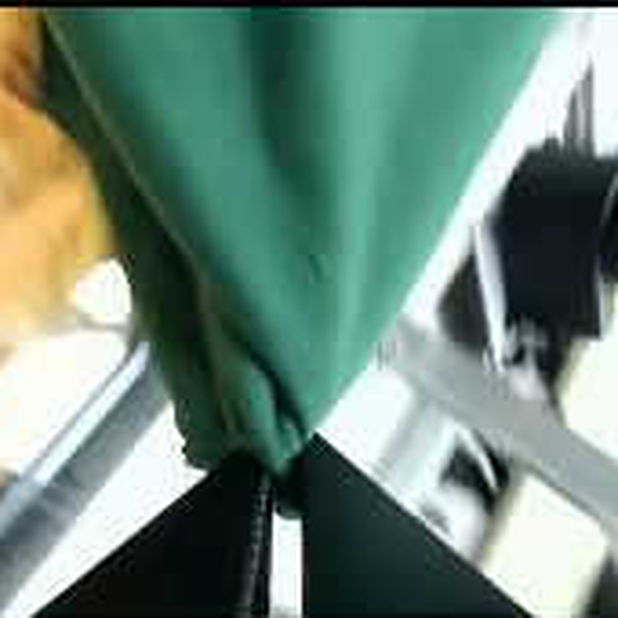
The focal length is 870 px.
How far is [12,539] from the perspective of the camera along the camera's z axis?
372 millimetres

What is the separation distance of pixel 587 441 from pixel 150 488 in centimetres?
23.0

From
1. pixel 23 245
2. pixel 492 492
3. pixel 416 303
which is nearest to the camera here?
pixel 23 245

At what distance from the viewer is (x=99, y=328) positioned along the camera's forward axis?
38.7cm

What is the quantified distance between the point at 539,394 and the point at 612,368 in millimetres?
156

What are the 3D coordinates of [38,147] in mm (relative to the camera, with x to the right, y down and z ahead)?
(-105, -63, 338)

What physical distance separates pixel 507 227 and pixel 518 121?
0.277 feet

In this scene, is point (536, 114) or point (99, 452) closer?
point (99, 452)

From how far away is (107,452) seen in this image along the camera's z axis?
0.405 meters

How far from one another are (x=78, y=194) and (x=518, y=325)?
41.0 centimetres

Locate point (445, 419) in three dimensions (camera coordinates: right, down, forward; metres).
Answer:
(0.101, 0.082, 0.649)

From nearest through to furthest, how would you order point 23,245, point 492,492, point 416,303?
point 23,245 < point 416,303 < point 492,492

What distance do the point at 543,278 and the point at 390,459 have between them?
167 millimetres

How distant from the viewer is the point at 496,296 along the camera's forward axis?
2.110 feet

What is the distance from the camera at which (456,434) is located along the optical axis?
654 millimetres

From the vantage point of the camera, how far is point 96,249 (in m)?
0.375

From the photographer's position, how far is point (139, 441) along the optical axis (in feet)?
1.360

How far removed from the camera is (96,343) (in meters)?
0.387

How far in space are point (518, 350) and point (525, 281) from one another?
9.2 centimetres

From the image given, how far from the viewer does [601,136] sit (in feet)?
2.644

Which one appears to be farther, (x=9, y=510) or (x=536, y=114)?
(x=536, y=114)

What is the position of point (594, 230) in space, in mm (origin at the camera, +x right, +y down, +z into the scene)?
(187, -51, 579)
